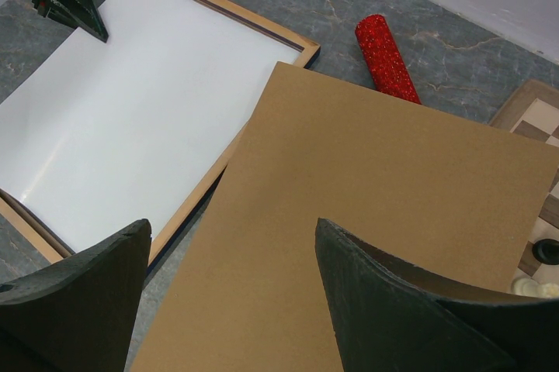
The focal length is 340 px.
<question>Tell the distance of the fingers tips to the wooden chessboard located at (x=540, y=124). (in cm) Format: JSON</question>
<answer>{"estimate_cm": 41}</answer>
